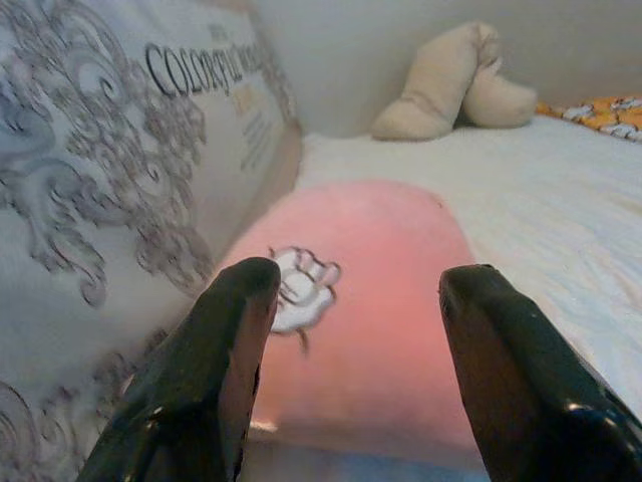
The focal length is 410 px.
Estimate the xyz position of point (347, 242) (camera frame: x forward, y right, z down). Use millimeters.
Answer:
(343, 20, 0)

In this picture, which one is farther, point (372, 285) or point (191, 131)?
point (191, 131)

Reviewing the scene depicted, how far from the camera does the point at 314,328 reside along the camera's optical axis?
0.912ft

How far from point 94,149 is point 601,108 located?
133.2cm

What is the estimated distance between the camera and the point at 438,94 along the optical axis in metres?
1.163

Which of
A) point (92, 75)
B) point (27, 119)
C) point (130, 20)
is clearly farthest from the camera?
point (130, 20)

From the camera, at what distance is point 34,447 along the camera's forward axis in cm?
21.2

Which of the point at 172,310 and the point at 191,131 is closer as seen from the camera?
the point at 172,310

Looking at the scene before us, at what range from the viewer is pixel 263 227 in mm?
388

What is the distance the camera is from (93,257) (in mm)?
281

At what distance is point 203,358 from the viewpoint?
0.063 m

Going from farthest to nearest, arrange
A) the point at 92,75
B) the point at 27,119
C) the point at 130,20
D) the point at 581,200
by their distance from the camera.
the point at 581,200, the point at 130,20, the point at 92,75, the point at 27,119

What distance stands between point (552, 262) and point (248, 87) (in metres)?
0.643

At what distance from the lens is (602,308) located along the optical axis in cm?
44.0

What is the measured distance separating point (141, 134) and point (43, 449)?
0.902 feet

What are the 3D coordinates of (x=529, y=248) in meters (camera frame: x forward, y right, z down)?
(0.571, 0.286, 0.009)

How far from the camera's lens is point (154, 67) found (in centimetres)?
45.4

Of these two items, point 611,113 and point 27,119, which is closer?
point 27,119

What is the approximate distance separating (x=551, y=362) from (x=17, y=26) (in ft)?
1.171

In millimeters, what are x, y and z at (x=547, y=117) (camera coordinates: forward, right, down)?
(1207, 660, -367)

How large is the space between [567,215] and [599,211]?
0.175ft

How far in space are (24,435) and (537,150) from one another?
1.036 m

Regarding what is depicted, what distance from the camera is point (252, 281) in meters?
0.091
